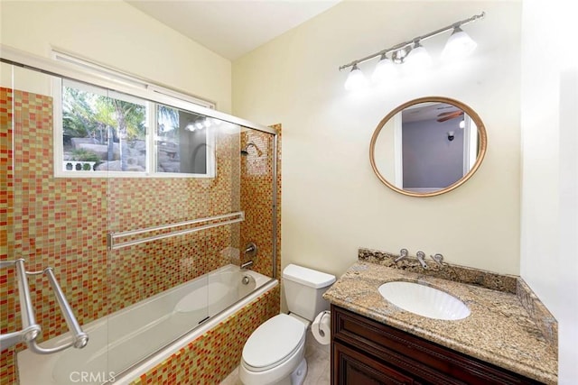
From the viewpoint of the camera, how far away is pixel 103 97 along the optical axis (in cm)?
132

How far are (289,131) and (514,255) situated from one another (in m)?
1.68

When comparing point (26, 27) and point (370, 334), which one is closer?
point (370, 334)

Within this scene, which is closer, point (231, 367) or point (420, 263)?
point (420, 263)

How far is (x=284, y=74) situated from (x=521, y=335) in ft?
7.23

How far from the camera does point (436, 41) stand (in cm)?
127

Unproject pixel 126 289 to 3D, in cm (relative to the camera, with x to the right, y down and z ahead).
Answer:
(-123, 74, 160)

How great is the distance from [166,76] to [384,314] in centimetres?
237

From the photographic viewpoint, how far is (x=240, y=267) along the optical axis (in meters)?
2.19

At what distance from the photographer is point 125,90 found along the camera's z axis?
3.93ft

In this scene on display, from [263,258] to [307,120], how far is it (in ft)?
4.56

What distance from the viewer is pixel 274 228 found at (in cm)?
208

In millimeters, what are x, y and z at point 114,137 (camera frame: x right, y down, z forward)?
(-1205, -380, 1455)

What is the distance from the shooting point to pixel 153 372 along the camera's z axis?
1.13m

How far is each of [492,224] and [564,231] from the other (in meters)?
0.59

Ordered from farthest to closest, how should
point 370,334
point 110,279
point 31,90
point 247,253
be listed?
point 247,253 > point 110,279 > point 31,90 > point 370,334

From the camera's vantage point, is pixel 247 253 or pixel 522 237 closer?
pixel 522 237

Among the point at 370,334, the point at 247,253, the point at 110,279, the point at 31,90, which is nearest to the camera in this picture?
the point at 370,334

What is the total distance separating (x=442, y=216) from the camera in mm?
1267

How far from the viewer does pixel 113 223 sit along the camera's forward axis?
1519mm

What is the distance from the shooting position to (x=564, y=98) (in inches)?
25.7

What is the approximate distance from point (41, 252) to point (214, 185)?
123 cm

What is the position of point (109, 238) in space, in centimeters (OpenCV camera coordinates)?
(-125, 32, 147)
